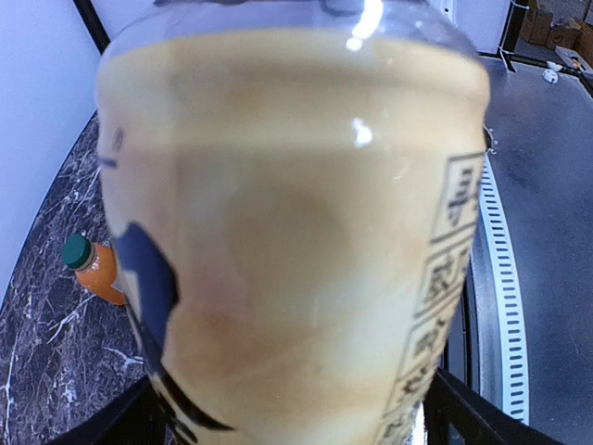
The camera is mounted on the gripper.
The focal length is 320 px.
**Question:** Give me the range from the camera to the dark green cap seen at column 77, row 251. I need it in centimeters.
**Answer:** 30.1 centimeters.

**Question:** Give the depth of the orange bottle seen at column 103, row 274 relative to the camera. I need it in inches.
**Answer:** 13.0 inches.

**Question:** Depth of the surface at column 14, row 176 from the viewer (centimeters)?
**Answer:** 46.7 centimeters.

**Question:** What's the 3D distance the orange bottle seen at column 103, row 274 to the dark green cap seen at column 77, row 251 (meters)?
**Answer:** 0.044 meters.

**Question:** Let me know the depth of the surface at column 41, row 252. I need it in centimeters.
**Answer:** 45.8 centimeters.

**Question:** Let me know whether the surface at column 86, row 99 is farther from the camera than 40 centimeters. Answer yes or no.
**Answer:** Yes.

